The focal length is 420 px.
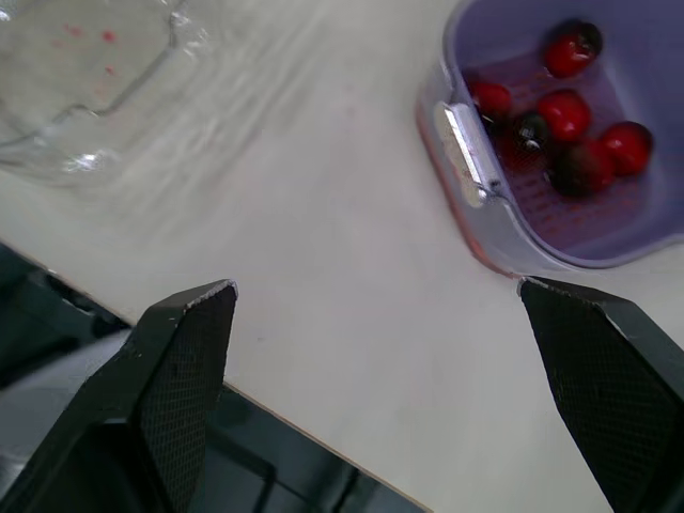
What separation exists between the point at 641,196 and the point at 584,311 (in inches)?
8.67

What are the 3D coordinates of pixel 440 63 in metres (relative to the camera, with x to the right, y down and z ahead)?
(0.044, -0.089, 0.191)

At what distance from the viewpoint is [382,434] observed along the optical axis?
0.230m

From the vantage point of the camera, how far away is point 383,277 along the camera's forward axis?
0.798 feet

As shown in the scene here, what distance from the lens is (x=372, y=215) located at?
9.78 inches

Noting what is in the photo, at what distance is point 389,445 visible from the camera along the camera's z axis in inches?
9.04

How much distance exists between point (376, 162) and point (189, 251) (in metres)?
0.121

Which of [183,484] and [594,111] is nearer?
[183,484]

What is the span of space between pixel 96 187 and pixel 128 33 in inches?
3.91

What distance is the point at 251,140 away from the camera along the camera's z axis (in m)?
0.250

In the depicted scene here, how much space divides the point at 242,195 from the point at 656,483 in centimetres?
22.2

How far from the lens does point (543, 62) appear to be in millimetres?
247

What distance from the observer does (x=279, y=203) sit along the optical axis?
0.803 ft

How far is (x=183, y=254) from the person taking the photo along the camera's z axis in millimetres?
234

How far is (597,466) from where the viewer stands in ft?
0.239

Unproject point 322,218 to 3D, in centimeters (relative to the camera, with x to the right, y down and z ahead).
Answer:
(-1.3, -2.3, 24.6)

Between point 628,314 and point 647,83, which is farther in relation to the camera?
point 647,83

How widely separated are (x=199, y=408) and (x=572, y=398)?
7.1 centimetres

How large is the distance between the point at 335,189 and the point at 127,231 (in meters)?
0.120

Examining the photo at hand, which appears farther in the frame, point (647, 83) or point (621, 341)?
point (647, 83)

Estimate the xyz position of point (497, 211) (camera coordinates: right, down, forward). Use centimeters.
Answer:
(6.8, -2.1, 18.5)
